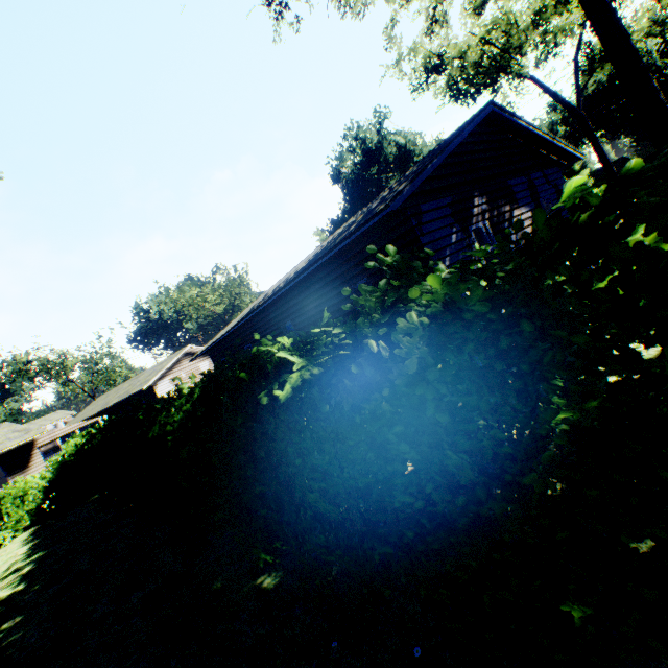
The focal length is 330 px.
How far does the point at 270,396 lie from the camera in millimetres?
3104

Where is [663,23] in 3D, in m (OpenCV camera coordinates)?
(21.44, -20.22, 21.75)

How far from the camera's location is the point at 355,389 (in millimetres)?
2365

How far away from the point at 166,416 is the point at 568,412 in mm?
4829

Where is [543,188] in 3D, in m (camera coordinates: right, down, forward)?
(7.65, -5.32, 12.21)

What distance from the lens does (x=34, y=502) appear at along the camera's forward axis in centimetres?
1655

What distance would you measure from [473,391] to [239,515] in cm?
431

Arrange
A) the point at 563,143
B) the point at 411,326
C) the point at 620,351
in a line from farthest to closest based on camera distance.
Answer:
the point at 563,143 > the point at 411,326 > the point at 620,351

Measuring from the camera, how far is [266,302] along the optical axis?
38.8ft

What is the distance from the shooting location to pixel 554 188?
12812 millimetres

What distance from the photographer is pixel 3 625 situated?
23.9ft

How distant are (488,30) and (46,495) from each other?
127 ft

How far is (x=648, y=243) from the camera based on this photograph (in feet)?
4.66

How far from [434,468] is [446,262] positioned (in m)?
6.75

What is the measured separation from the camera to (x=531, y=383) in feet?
5.74

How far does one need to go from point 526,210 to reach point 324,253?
7.36 metres

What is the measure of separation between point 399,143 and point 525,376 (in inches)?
2842

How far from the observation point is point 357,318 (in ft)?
8.77

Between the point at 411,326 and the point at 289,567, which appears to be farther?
the point at 289,567

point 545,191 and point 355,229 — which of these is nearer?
point 355,229

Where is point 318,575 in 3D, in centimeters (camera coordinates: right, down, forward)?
(-16, 253, 350)

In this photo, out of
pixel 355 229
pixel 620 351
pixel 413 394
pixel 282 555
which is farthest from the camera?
pixel 355 229

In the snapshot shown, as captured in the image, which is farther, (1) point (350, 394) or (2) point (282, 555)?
(2) point (282, 555)
